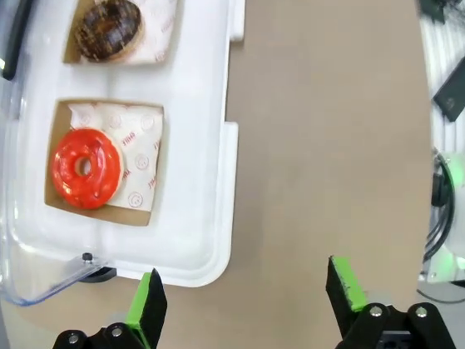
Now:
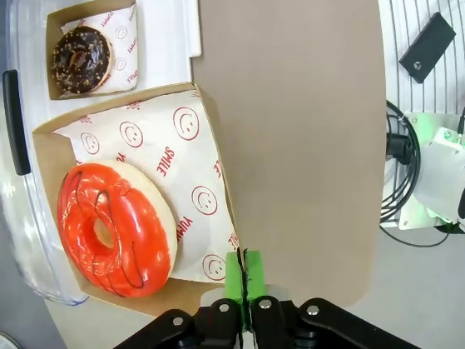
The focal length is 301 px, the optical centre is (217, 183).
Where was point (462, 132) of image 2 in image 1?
out of view
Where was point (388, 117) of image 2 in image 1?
hidden
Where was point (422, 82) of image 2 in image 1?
[454, 121]
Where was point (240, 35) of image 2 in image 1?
[286, 29]
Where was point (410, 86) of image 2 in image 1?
[443, 124]
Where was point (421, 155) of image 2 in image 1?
[455, 198]
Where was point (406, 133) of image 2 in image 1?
[440, 172]
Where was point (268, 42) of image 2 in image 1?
[314, 40]
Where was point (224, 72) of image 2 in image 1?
[264, 63]
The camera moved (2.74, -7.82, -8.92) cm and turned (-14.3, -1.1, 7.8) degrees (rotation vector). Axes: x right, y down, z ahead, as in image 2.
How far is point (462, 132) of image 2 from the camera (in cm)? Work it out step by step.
Match in image 1: out of view, so can't triangulate
Estimated depth ≈ 42.4 cm
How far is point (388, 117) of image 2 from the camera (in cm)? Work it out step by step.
Match in image 1: hidden, so can't triangulate
Estimated depth ≈ 48.0 cm
